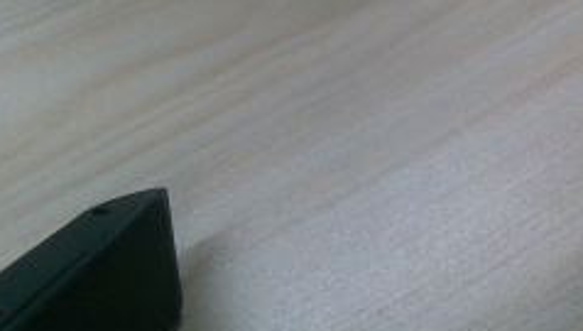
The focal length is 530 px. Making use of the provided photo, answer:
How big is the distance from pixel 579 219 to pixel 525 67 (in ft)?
0.12

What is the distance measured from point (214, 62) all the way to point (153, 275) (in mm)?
56

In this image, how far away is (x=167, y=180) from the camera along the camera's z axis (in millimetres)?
111

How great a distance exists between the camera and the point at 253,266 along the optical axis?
0.10 meters

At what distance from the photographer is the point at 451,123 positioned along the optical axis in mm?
108

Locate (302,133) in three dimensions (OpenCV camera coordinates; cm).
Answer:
(0.3, -0.7, 11.2)

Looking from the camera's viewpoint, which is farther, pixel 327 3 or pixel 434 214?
pixel 327 3

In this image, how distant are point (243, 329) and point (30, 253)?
0.122 ft

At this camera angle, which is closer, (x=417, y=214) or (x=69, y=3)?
(x=417, y=214)

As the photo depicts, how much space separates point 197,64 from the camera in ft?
0.40

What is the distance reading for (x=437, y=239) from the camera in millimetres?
97

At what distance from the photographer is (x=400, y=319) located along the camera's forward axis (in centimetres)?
9.1

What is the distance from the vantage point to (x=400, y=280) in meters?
0.09

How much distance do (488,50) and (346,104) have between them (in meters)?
0.04

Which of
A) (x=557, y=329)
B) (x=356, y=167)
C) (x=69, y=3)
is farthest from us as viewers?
(x=69, y=3)

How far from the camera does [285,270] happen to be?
9.9cm

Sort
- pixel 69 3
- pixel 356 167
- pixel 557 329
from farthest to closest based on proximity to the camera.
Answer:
pixel 69 3, pixel 356 167, pixel 557 329

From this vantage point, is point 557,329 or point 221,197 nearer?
point 557,329

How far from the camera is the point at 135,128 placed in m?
0.12

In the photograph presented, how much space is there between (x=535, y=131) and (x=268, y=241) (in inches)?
2.31

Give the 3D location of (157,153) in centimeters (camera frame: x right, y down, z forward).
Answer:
(-2.6, -0.2, 11.4)

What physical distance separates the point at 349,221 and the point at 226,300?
26 mm

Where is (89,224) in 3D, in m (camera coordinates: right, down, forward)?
(-0.027, 0.008, 0.079)
